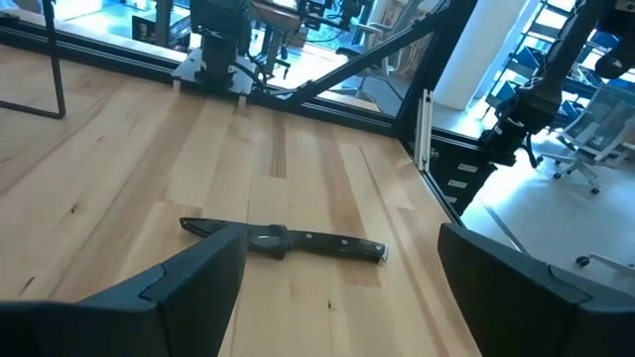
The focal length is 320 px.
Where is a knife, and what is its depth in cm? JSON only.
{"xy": [283, 241], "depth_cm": 29.3}
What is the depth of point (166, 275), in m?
0.068
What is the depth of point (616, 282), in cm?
205.9
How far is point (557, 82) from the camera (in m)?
0.599
